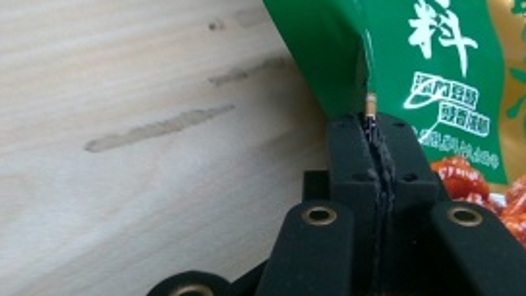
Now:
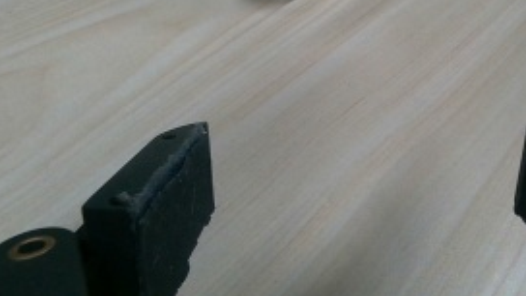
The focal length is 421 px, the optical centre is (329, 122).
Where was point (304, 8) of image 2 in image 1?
out of view
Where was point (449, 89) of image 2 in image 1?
out of view
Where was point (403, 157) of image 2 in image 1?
out of view
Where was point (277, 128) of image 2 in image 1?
out of view
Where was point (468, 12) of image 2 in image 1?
out of view
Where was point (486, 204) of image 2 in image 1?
out of view
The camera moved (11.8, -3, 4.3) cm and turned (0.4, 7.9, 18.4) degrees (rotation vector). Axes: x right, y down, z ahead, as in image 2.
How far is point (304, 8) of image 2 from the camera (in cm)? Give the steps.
Match in image 1: out of view, so can't triangulate
Depth: about 19.5 cm
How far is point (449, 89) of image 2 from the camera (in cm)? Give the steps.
Match in image 1: out of view, so can't triangulate
Depth: about 18.3 cm
